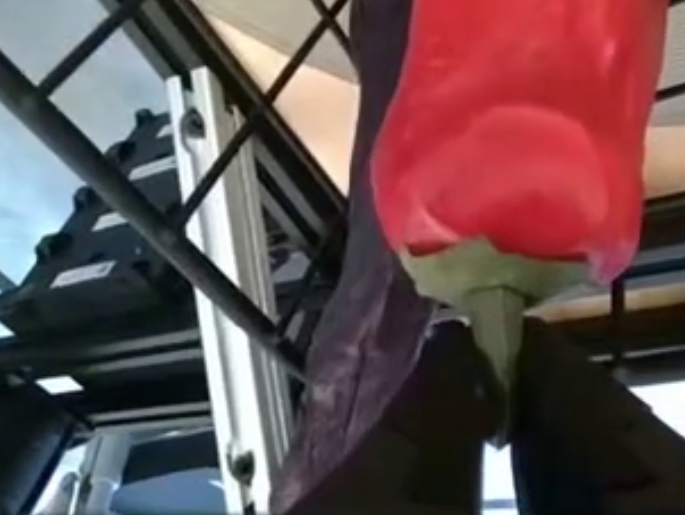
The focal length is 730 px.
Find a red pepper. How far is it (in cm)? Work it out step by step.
Position in the image: (509, 144)
Edge pixels: (409, 42), (659, 76)
Span in the image = sqrt((659 - 409)**2 + (76 - 42)**2) = 252 px
Real span ~ 3.5 cm
Distance from the camera = focal length * real span / span in the image = 730 * 3.5 / 252 = 10.1 cm
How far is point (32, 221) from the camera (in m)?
1.578
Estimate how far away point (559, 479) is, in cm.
7.4
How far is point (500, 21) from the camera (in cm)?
9.6
